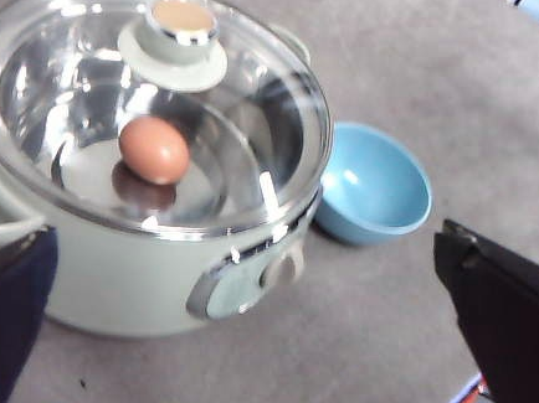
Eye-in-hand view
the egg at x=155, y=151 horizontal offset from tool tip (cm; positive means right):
-7.0
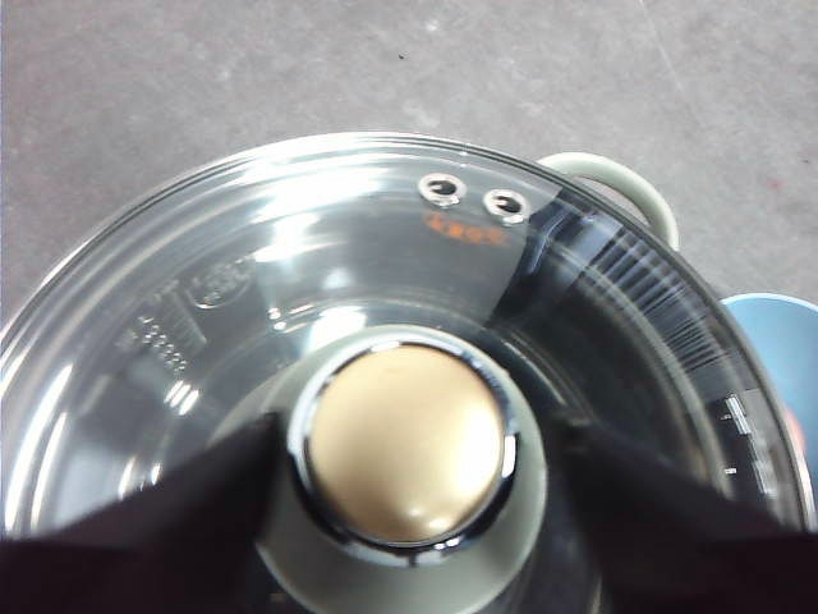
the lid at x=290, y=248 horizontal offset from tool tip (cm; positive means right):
-4.5
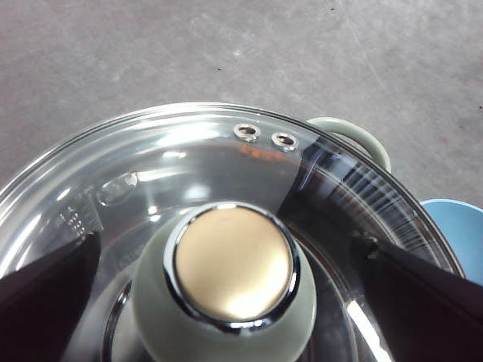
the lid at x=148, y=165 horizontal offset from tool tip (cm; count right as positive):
-4.5
